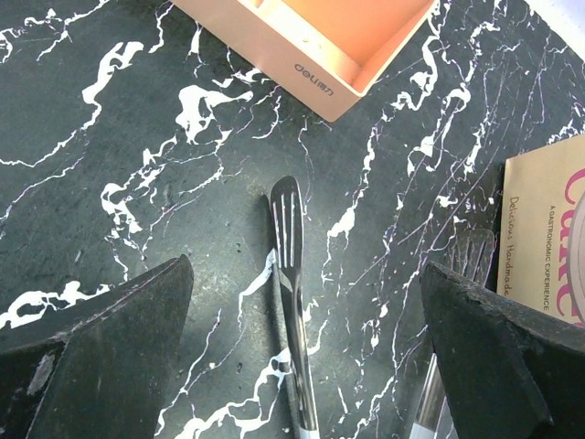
The range from the camera to the fork at column 287, row 247 is 10.2 inches.
Checking point column 322, row 208 against point column 13, row 278, the one with less depth is point column 13, row 278.
The z-distance from the camera to point column 475, row 329 is 3.8 inches.
In this photo, of point column 548, row 37 and point column 120, row 315, the more distant one is point column 548, row 37.
Measured in 3D, the distance from point column 362, row 371 to the fork at column 287, row 247 is 3.9 inches.
Looking at point column 362, row 371 and point column 119, row 261, the one further back is point column 362, row 371.
